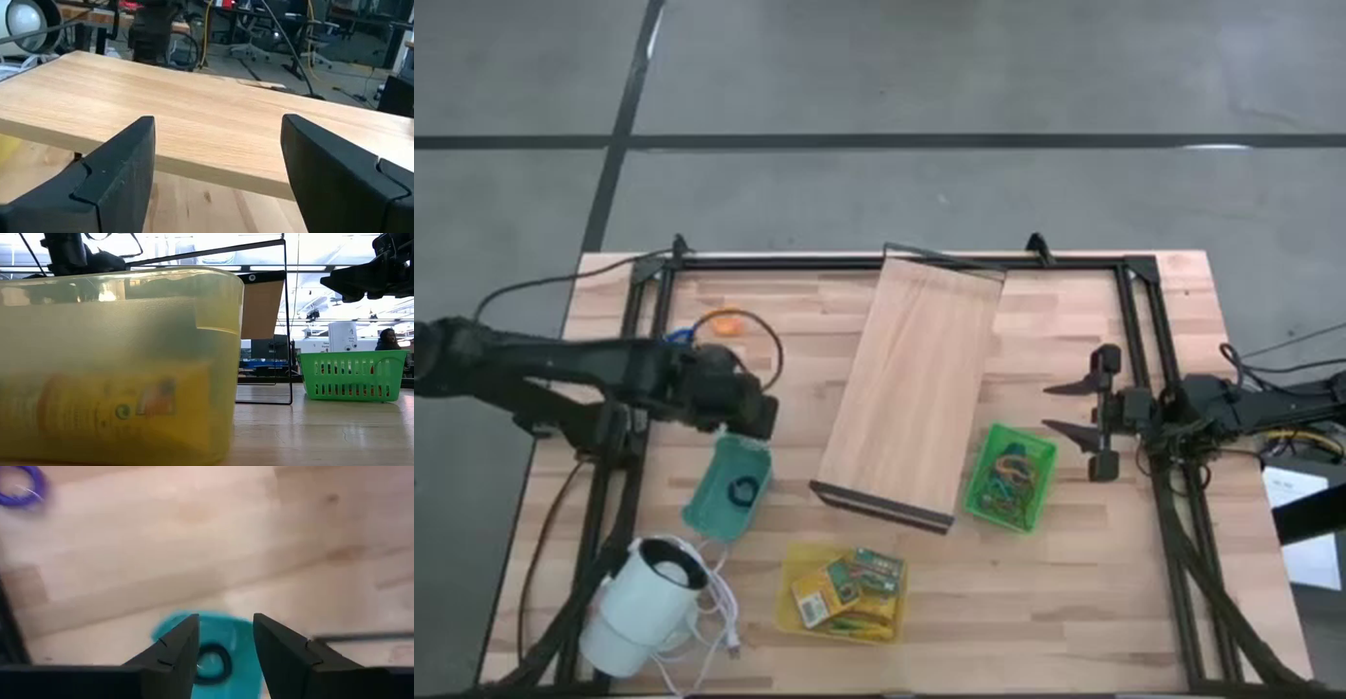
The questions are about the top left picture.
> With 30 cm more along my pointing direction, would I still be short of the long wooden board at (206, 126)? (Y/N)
N
